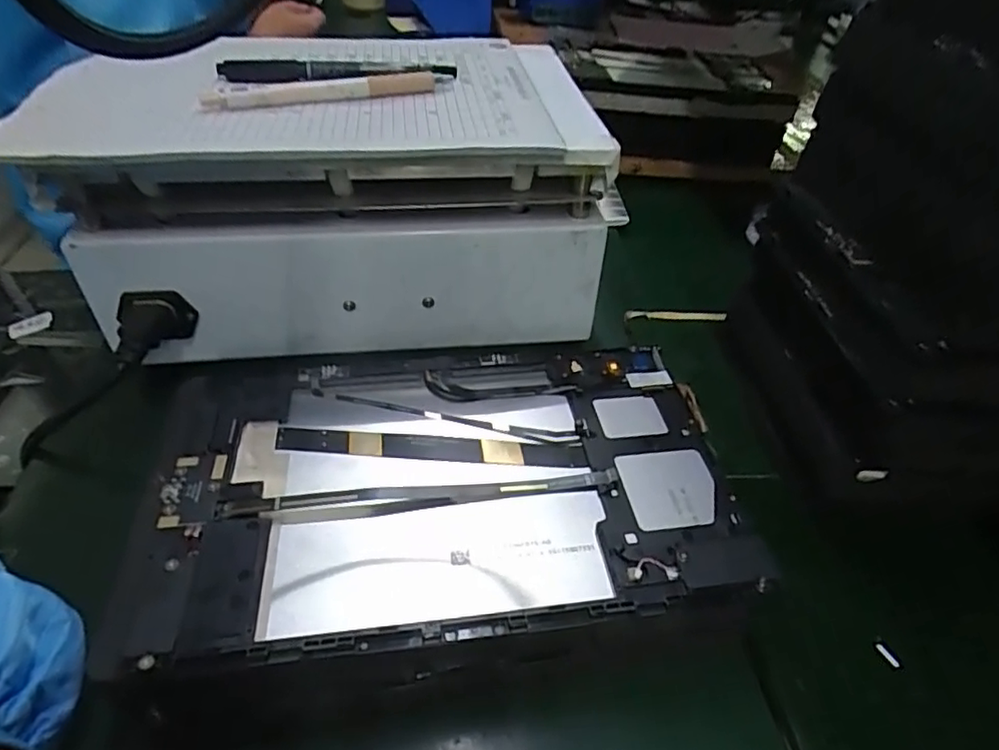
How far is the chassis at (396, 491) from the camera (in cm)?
27.4
